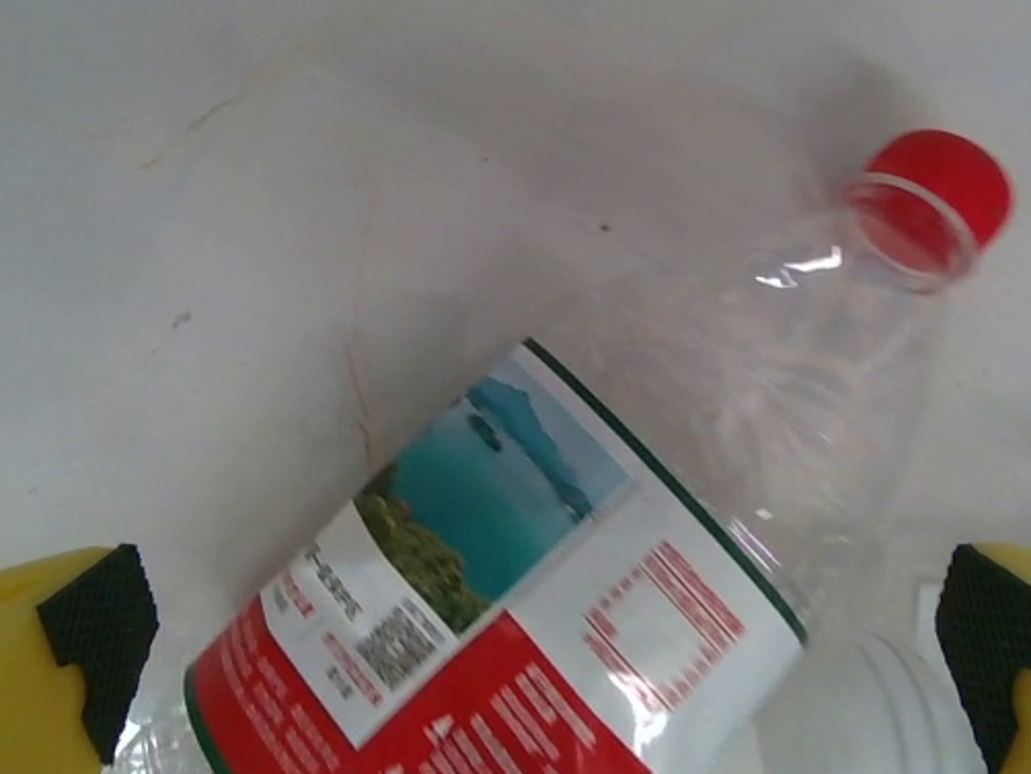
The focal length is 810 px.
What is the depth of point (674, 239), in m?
0.196
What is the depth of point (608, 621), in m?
0.137
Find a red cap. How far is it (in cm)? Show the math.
Pixel: (929, 183)
Endpoints: (878, 154), (986, 245)
Size in pixels = √((986 - 878)² + (245 - 154)²) = 141 px
True size ≈ 3.0 cm
Depth = focal length · true size / size in pixels = 810 · 3.0 / 141 = 17.2 cm
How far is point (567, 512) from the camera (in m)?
0.143
